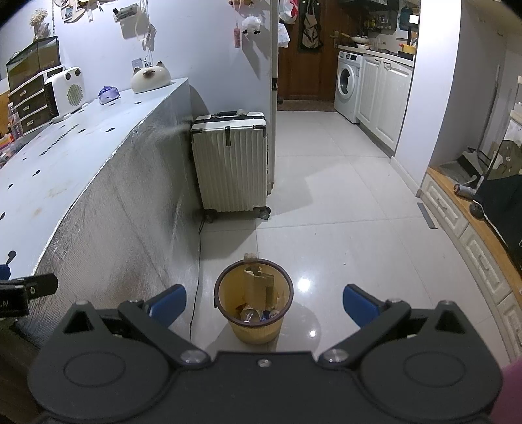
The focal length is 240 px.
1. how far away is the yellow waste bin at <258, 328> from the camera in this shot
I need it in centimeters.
Roughly 71.0 cm.
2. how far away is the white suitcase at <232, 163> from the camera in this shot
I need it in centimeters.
Roughly 111.3 cm.
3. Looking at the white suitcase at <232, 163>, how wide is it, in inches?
Roughly 13.9 in.
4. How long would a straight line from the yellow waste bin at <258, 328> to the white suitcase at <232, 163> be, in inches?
Roughly 29.4 in.
